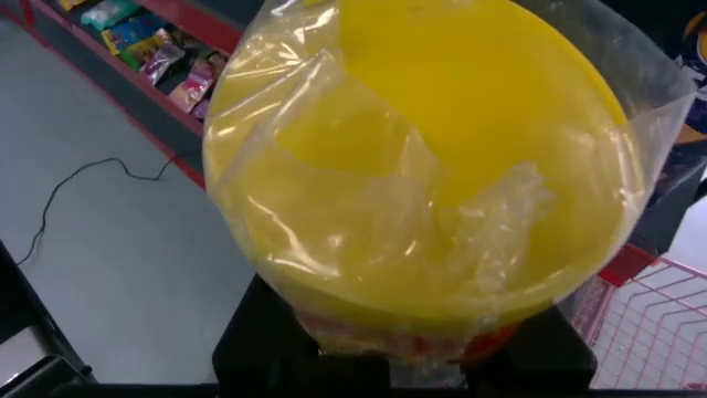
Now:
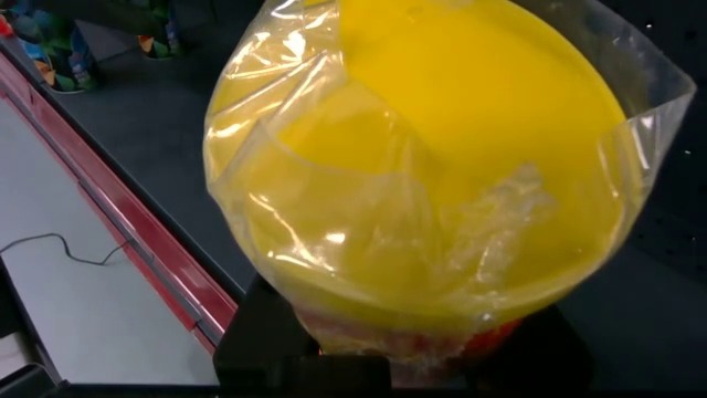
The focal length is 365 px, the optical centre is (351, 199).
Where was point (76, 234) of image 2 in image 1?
[131, 157]
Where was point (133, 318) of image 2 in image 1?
[190, 218]
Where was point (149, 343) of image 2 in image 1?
[207, 235]
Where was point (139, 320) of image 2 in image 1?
[196, 218]
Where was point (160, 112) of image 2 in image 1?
out of view
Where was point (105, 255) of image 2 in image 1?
[159, 171]
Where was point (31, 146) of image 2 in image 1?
[78, 88]
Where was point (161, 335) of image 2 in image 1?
[216, 228]
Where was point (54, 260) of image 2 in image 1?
[117, 178]
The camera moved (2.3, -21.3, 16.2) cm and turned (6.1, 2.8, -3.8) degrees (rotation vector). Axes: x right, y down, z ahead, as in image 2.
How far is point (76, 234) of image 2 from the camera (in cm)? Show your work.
Match in image 1: (131, 157)
Lens distortion: small
Without the rotation = (131, 157) rotated by (-6.1, -2.8, 3.8) degrees = (110, 180)
Shift in y = 180 − 234 = -54 px
Pixels from centre = 180 − 199 = -19 px
Depth = (focal length × move down − pixels from centre × move ahead) ÷ shift = (365 × (-21.3) − (-19) × 16.2) ÷ (-54) = (-7774.5 − (-307.8)) ÷ (-54) = -7466.7 ÷ (-54) = 138.3 cm
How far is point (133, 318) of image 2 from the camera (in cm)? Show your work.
Match in image 1: (190, 218)
Lens distortion: small
Without the rotation = (190, 218) rotated by (-6.1, -2.8, 3.8) degrees = (164, 246)
Shift in y = 246 − 318 = -72 px
Pixels from centre = 246 − 199 = 47 px
Depth = (focal length × move down − pixels from centre × move ahead) ÷ shift = (365 × (-21.3) − 47 × 16.2) ÷ (-72) = (-7774.5 − 761.4) ÷ (-72) = -8535.9 ÷ (-72) = 118.6 cm
